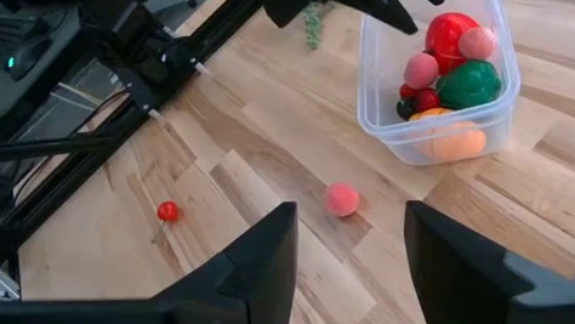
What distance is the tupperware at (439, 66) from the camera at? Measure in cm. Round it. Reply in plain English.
The estimated depth of the tupperware at (439, 66) from the camera is 36 centimeters.
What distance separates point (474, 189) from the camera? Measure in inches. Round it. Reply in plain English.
In camera coordinates, point (474, 189) has a depth of 13 inches.
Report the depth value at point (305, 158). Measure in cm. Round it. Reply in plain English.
Measured from the camera, point (305, 158) is 45 centimeters away.
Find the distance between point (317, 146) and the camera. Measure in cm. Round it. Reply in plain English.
From where the picture was taken, point (317, 146) is about 45 centimeters away.
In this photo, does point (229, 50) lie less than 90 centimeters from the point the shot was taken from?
Yep
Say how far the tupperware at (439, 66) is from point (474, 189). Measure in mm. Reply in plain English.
As the crow flies, the tupperware at (439, 66) to point (474, 189) is 123 millimeters.
